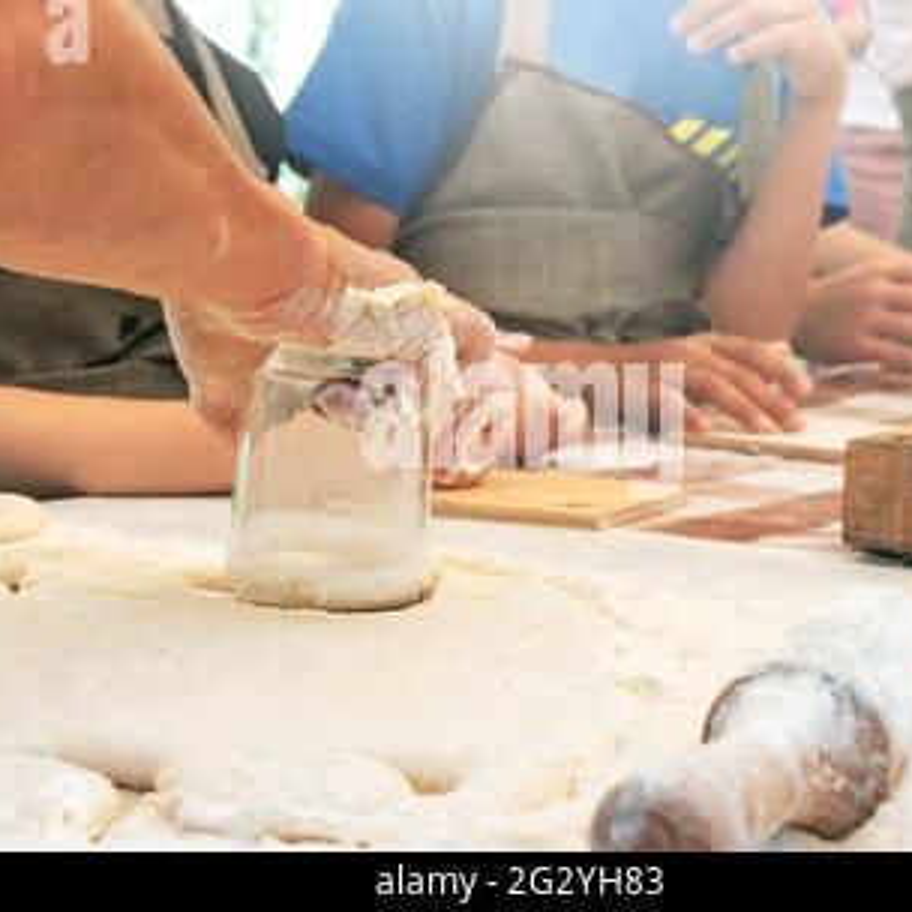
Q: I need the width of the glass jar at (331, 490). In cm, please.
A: about 9.6 centimeters
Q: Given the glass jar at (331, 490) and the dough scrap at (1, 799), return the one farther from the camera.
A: the glass jar
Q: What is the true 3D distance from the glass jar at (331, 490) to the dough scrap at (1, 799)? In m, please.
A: about 0.360 meters
